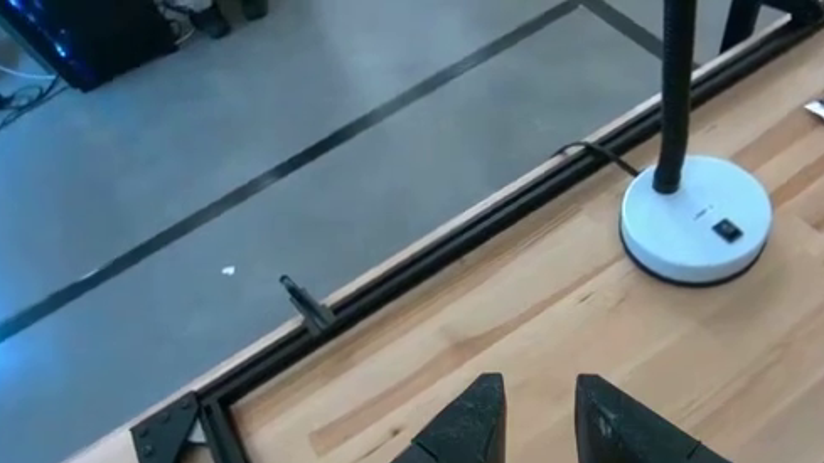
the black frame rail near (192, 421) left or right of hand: left
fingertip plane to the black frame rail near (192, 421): 0.30m
